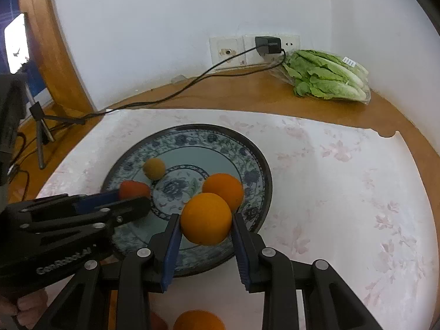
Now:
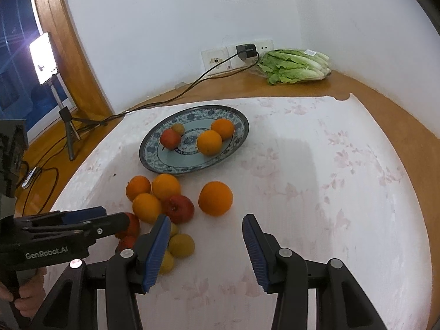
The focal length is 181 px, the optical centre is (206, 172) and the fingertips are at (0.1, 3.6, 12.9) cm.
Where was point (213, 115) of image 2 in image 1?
[215, 143]
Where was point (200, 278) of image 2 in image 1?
out of view
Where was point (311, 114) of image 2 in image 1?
[355, 160]
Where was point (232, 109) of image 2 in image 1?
[245, 140]
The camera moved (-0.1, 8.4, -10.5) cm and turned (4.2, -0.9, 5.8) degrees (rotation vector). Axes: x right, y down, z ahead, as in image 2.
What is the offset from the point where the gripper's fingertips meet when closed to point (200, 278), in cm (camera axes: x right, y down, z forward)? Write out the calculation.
In image 1: out of view, so can't triangulate
Depth by eye ≈ 14.4 cm
Right of the camera ≈ -0.6 cm
Down from the camera ≈ 9.7 cm
Offset = (right, down, depth) - fingertips = (-0.6, 9.7, 14.4) - (0.1, 3.6, 12.9) = (-0.7, 6.1, 1.5) cm
Between the fingers? no
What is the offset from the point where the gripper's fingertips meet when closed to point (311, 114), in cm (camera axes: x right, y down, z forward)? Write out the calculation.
In image 1: (355, 160)
Lens distortion: too large to triangulate
Depth by eye ≈ 26.9 cm
Right of the camera ≈ 18.5 cm
Down from the camera ≈ -10.3 cm
Offset = (right, down, depth) - fingertips = (18.5, -10.3, 26.9) - (0.1, 3.6, 12.9) = (18.4, -13.9, 14.0) cm
Between the fingers? no
